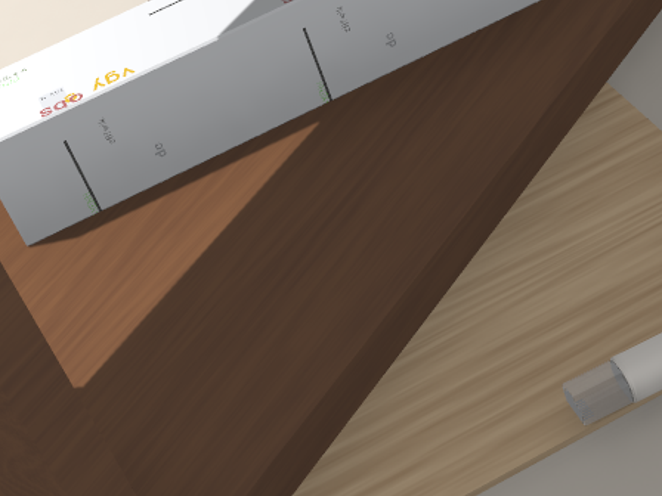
Q: what depth is the box near (257, 42) at
Use a full sentence.
A: In camera coordinates, the box near (257, 42) has a depth of 0.559 m.
Q: Quick one: depth of the plug near (652, 365)? Use a full sentence.
A: The plug near (652, 365) sits 0.448 m from the camera.
Q: How far would I have to move to get from the plug near (652, 365) to the point at (31, 208) in a straight line? Use a full sentence.
A: Taking depth into account, the plug near (652, 365) and the point at (31, 208) are 0.221 m apart.
Q: please estimate depth for the point at (59, 185)
Use a full sentence.
A: The picture puts the point at (59, 185) at a depth of 0.562 m.
Q: Range to the point at (263, 427)? Use a full sentence.
A: From the viewpoint of this photo, the point at (263, 427) is 0.470 m away.
Q: How far into the scene is the point at (384, 169), counting from the camera? Use a full sentence.
A: The point at (384, 169) sits 0.543 m from the camera.
